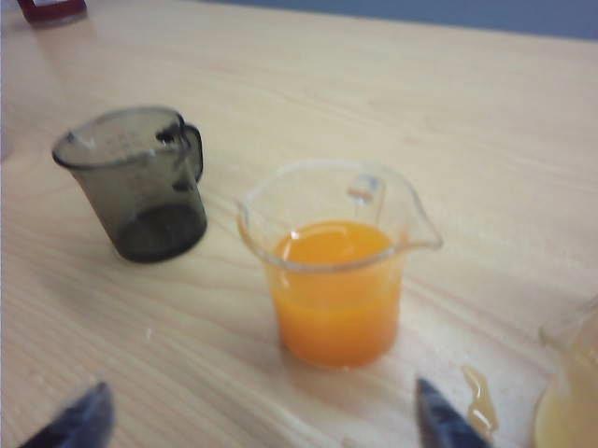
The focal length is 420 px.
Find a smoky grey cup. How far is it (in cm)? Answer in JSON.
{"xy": [141, 182], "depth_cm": 18.6}
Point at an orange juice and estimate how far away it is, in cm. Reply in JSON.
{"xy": [334, 288], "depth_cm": 13.5}
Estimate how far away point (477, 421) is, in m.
0.14
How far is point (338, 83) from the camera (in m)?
0.37
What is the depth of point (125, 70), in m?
0.45
